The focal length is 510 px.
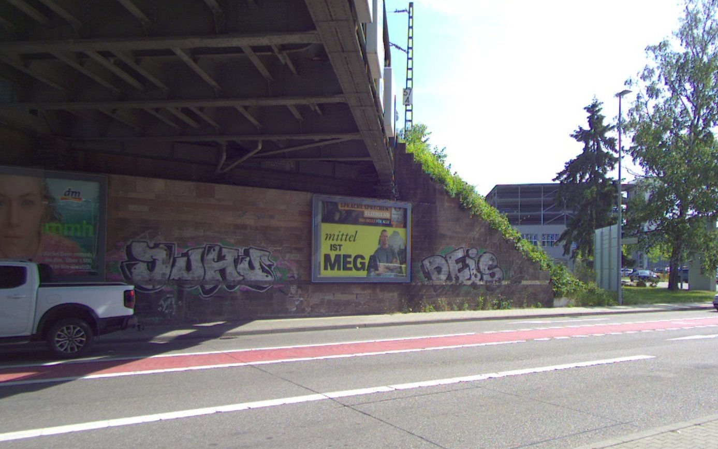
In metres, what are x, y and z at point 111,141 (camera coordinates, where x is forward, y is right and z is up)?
(15.85, -7.53, 2.40)

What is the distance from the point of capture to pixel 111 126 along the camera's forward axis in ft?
48.6

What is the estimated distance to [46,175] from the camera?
13.5 meters

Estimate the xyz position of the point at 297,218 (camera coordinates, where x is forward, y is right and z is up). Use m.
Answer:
(17.13, -2.05, 0.18)

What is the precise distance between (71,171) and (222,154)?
14.3 feet

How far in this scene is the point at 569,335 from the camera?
38.8 feet

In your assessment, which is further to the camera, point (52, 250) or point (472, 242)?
point (472, 242)

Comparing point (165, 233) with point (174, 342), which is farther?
point (165, 233)

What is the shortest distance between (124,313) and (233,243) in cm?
600

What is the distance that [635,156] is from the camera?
4082 centimetres

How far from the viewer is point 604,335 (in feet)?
38.9

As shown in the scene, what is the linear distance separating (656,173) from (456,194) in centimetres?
2370

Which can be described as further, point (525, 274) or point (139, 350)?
point (525, 274)

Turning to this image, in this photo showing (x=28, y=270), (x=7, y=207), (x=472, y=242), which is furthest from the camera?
(x=472, y=242)

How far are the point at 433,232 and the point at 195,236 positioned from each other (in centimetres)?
890

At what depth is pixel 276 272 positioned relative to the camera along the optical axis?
54.7 ft

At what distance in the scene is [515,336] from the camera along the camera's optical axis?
38.9 feet

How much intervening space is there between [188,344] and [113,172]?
20.7 feet

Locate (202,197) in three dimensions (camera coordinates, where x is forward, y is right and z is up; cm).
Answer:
(1569, -475, 77)

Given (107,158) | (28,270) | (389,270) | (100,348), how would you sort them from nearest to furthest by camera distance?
(28,270)
(100,348)
(107,158)
(389,270)

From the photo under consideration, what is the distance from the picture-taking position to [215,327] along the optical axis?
13.6 metres

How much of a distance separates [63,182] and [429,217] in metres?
12.2

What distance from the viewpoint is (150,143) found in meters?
16.4
